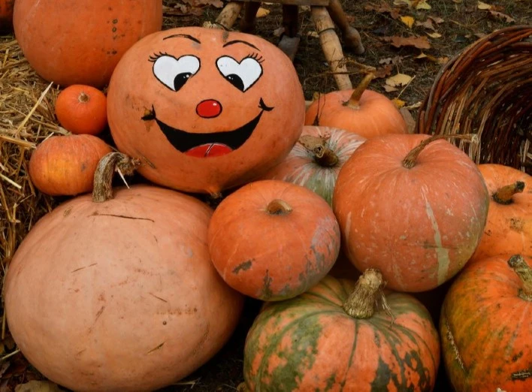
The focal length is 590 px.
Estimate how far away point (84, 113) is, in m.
2.035
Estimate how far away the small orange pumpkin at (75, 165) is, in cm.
187.7
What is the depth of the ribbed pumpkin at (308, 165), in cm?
208.0
